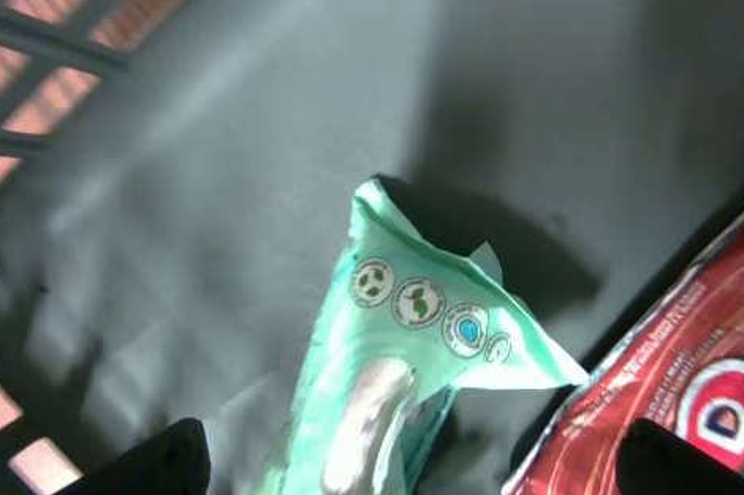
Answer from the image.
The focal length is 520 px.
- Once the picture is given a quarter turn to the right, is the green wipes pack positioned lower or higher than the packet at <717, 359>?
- higher
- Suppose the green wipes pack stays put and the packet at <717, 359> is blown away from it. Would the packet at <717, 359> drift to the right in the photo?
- yes
